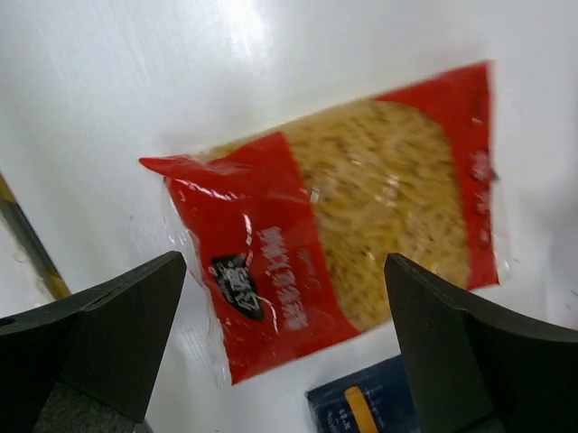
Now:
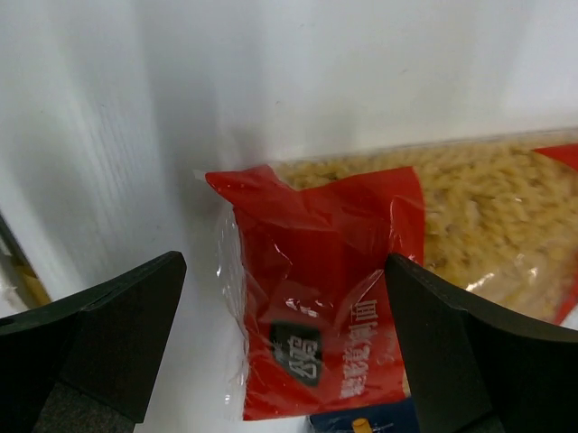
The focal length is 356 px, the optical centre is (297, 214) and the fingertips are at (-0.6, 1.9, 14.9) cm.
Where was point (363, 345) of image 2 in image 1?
[285, 269]
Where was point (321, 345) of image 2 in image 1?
[250, 273]
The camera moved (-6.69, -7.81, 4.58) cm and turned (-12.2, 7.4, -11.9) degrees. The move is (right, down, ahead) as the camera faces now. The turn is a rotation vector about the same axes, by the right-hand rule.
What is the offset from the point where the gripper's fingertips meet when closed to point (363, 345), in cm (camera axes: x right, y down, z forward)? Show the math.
Same point in image 1: (285, 269)
Lens distortion: small
Without the rotation = (285, 269) rotated by (12.2, -7.4, 11.9) degrees = (236, 185)
Shift in y = 185 - 345 = -160 px
Pixels from centre = 185 - 214 = -29 px
Depth = (focal length × move down - pixels from centre × move ahead) / shift = (356 × (-7.81) - (-29) × 4.58) / (-160) = (-2780.36 - (-132.82)) / (-160) = -2647.54 / (-160) = 16.5 cm
Right of the camera = (x - centre x) × depth / focal length = (363 - 297) × 16.5 / 356 = 3.1 cm
Down from the camera = (y - centre y) × depth / focal length = (345 - 214) × 16.5 / 356 = 6.1 cm
From the fingertips = (right, down, depth) - fingertips = (3.1, 6.1, 16.5) - (-0.6, 1.9, 14.9) = (3.7, 4.2, 1.6) cm
Would closing now pinch that exact spot? no
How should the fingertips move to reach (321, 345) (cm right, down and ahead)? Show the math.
Same point in image 1: (250, 273)
Lens distortion: small
Without the rotation = (250, 273) rotated by (12.2, -7.4, 11.9) degrees = (199, 182)
Shift in y = 182 - 345 = -163 px
Pixels from centre = 182 - 214 = -32 px
Depth = (focal length × move down - pixels from centre × move ahead) / shift = (356 × (-7.81) - (-32) × 4.58) / (-163) = (-2780.36 - (-146.56)) / (-163) = -2633.8 / (-163) = 16.2 cm
Right of the camera = (x - centre x) × depth / focal length = (321 - 297) × 16.2 / 356 = 1.1 cm
Down from the camera = (y - centre y) × depth / focal length = (345 - 214) × 16.2 / 356 = 6.0 cm
From the fingertips = (right, down, depth) - fingertips = (1.1, 6.0, 16.2) - (-0.6, 1.9, 14.9) = (1.7, 4.1, 1.3) cm
Would closing now pinch that exact spot? no
